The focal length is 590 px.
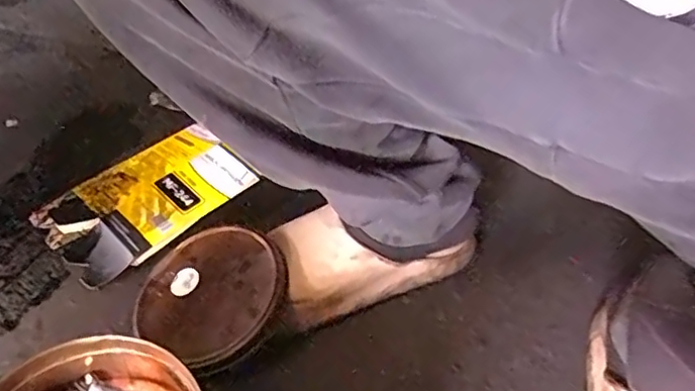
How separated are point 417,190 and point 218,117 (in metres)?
0.17

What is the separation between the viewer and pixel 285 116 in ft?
1.29

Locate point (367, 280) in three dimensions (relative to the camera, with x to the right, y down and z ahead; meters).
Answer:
(0.017, 0.079, 0.554)

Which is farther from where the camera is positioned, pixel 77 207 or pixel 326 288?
pixel 77 207

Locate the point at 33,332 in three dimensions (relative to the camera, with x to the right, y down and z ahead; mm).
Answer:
(-300, 132, 536)

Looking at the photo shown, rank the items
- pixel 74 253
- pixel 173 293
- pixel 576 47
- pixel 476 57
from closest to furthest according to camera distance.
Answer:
pixel 576 47 < pixel 476 57 < pixel 173 293 < pixel 74 253

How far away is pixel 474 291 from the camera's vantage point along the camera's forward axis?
588 mm

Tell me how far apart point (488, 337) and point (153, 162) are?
0.43m

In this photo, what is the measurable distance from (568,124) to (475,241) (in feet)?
0.93

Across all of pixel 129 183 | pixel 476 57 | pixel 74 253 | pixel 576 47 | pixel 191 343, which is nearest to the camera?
pixel 576 47

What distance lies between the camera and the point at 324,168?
0.44 metres

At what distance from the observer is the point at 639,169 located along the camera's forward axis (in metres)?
0.33

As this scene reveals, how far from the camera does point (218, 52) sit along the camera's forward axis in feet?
1.07

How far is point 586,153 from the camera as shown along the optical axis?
0.36 metres

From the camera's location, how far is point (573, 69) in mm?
285

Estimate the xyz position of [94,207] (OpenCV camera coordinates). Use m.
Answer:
(-0.287, 0.014, 0.645)

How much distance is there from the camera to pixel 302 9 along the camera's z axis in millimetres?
315

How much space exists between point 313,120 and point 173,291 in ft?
0.83

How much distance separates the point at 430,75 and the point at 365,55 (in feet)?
0.13

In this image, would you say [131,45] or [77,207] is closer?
[131,45]

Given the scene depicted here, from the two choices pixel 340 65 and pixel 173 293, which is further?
pixel 173 293

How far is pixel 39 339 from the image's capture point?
0.53 meters
